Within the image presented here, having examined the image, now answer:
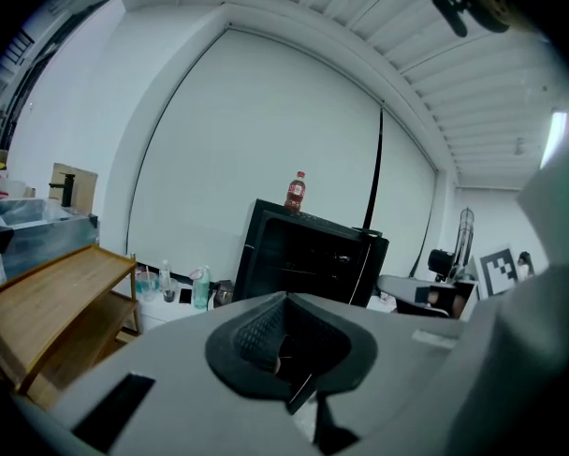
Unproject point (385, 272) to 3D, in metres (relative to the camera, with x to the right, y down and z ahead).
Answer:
(1.134, 0.514, 1.373)

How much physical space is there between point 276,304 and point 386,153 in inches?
67.70

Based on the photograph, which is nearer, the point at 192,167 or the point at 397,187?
the point at 192,167

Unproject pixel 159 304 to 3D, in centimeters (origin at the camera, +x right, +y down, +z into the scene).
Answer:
(-69.4, 43.6, 57.9)

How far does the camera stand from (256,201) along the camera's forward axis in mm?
307

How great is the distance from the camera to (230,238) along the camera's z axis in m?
0.820

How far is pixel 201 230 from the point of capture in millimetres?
764

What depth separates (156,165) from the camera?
632 mm

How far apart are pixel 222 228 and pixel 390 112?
2.192 m

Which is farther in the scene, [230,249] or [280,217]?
[230,249]

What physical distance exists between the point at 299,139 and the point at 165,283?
1.250 meters

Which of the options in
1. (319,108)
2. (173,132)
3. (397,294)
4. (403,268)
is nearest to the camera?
(397,294)

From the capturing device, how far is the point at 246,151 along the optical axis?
2.558ft

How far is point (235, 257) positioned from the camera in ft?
2.760

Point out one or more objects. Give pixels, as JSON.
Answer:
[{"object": "fridge", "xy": [308, 261]}]

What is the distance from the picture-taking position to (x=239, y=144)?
0.760 meters

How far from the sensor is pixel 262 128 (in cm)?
78.5

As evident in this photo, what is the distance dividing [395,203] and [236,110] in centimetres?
166.9
